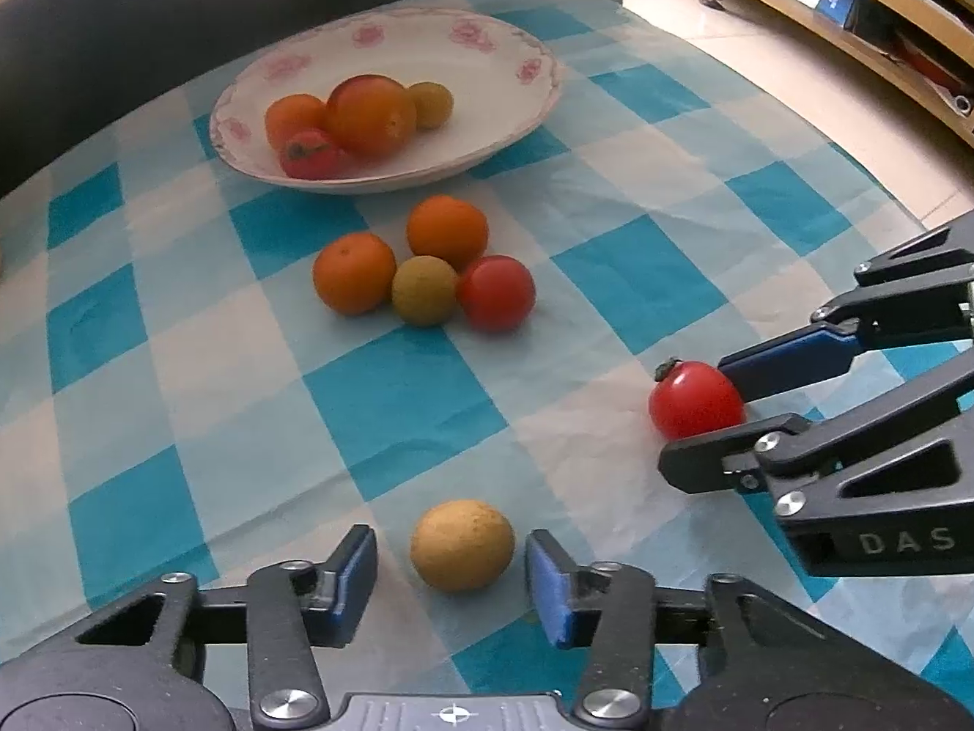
Is it the tan fruit at (x=463, y=545) or the checked cloth at (x=397, y=390) that's closer to the camera? -> the tan fruit
What's the actual width across the tan fruit at (x=463, y=545)? -> 3.0 cm
How distant is the tomato at (x=695, y=401) from the tan fruit at (x=463, y=545)? -> 8.5 cm
